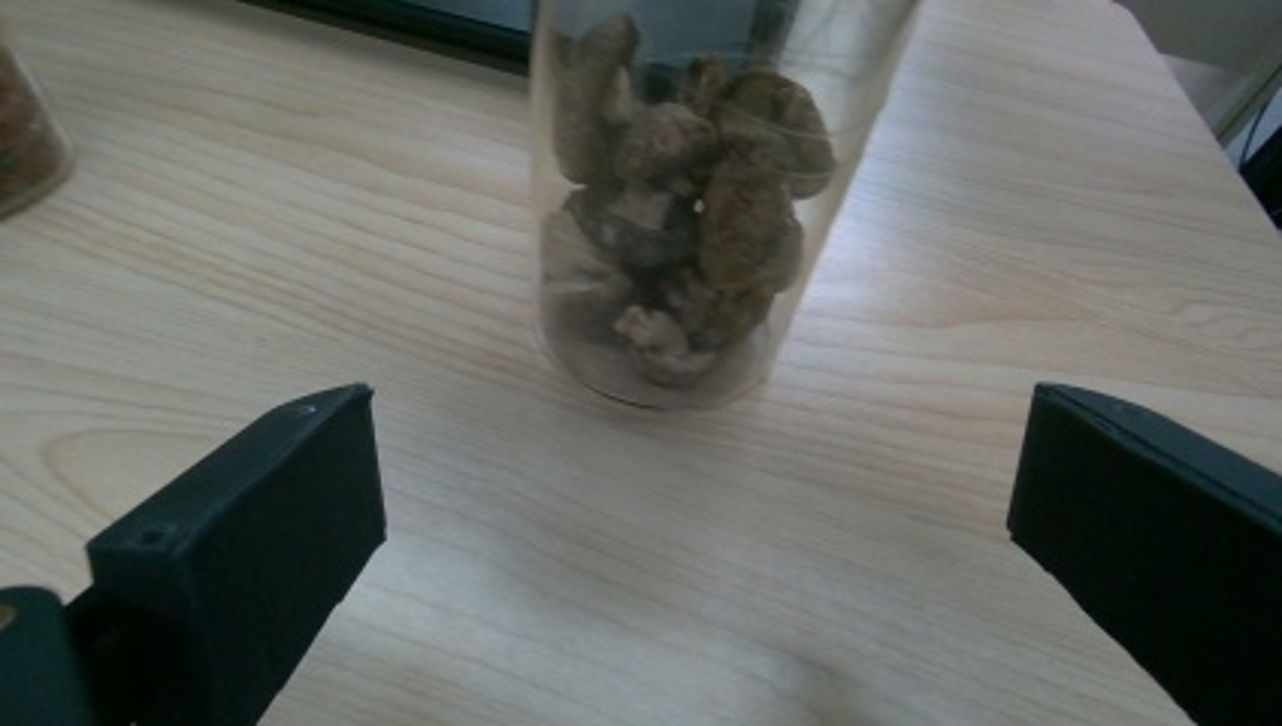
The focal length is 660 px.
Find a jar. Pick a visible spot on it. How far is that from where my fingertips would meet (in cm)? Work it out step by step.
Where the fingertips would meet: at (691, 401), depth ≈ 11.2 cm
Jar: at (709, 98), depth ≈ 11.5 cm
Ahead = object depth − fingertip depth = 11.5 − 11.2 = 0.3 cm
Right of the fingertips ≈ 0.3 cm
Down from the fingertips ≈ -5.3 cm
Straight-line distance = √(ahead² + right² + down²) = √(0.3² + 0.3² + (-5.3)²) = 5.3 cm
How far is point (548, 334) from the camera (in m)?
0.15
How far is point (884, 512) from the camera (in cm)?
14.1
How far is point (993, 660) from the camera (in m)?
0.12
